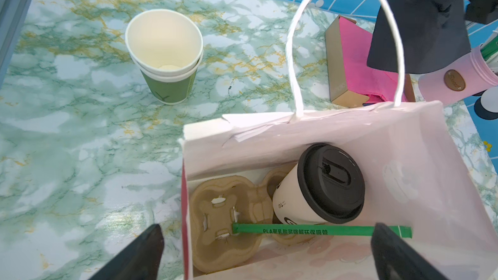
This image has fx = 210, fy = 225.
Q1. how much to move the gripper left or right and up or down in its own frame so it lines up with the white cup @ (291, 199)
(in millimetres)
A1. right by 36 millimetres, down by 118 millimetres

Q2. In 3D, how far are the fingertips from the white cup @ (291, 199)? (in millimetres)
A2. 178 millimetres

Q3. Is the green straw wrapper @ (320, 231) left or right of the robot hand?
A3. right

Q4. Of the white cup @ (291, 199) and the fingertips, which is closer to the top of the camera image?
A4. the white cup @ (291, 199)

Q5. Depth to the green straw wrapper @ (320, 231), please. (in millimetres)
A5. 242 millimetres

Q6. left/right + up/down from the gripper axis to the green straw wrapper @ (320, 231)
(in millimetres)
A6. right by 65 millimetres, down by 132 millimetres

